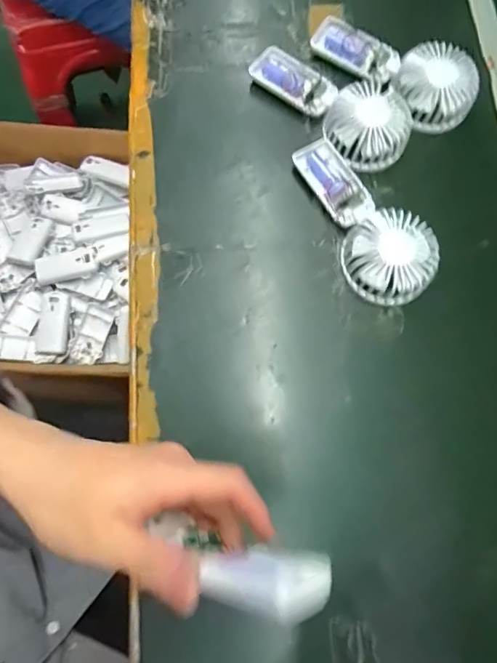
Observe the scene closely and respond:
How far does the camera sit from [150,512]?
0.731 feet

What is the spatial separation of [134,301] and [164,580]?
262 millimetres

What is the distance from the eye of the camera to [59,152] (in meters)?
0.737

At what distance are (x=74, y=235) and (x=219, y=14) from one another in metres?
0.373

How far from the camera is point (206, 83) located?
1.555 feet

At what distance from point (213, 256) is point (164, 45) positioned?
0.271m

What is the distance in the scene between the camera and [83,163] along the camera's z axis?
722mm

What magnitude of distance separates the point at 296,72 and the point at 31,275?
1.569 feet

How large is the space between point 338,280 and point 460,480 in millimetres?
211

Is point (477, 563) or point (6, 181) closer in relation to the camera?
point (477, 563)

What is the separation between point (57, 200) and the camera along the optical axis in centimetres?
69.4

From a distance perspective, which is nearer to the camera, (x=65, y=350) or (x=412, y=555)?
(x=412, y=555)

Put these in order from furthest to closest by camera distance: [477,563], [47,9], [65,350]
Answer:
[47,9] > [65,350] > [477,563]

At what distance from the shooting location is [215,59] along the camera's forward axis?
0.480 metres

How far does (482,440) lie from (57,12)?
0.923 m

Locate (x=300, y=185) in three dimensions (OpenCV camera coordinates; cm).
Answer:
(5.5, -15.4, 44.3)

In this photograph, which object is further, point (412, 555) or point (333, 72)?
point (333, 72)

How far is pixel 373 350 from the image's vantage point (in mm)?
415

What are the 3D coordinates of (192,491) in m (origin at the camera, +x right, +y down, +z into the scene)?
(-0.031, 0.087, 0.228)

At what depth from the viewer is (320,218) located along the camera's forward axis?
1.401 ft

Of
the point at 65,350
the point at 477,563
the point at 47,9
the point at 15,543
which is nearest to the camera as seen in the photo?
the point at 477,563

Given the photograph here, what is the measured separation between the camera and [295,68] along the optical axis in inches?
17.89

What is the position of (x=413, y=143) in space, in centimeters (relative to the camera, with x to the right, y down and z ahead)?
(22.8, -26.0, 58.0)
